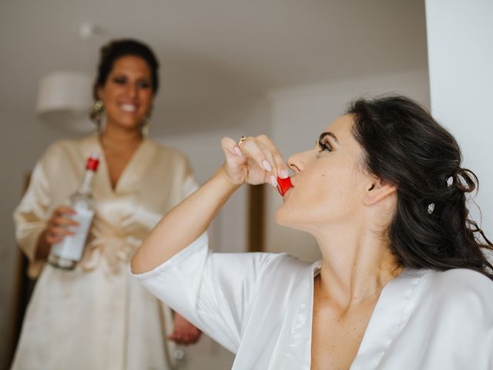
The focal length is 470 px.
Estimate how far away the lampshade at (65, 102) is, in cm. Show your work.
Endpoints: (70, 71), (70, 133)
Real span ≈ 29.6 cm
Span in the image = 133 - 71 = 62 px
Depth = focal length * real span / span in the image = 470 * 29.6 / 62 = 224.4 cm
